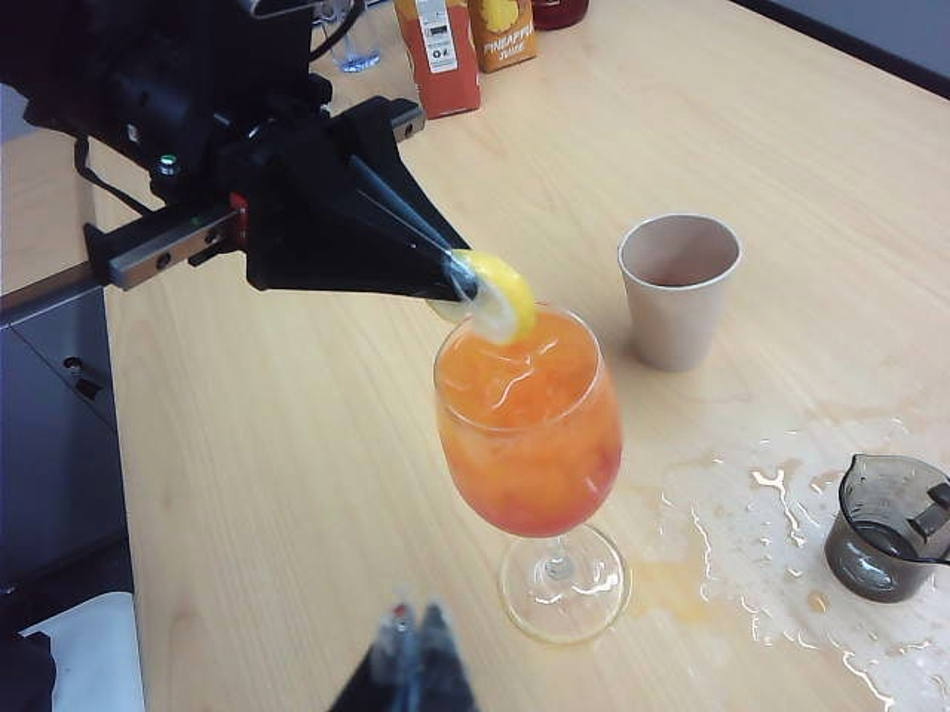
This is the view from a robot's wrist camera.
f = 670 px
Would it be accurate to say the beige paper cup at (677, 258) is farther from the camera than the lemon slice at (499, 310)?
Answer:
yes
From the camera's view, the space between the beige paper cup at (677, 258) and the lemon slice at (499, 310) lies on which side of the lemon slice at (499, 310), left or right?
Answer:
right
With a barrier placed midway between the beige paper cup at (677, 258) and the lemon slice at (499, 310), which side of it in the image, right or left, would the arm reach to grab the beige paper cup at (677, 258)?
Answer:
right
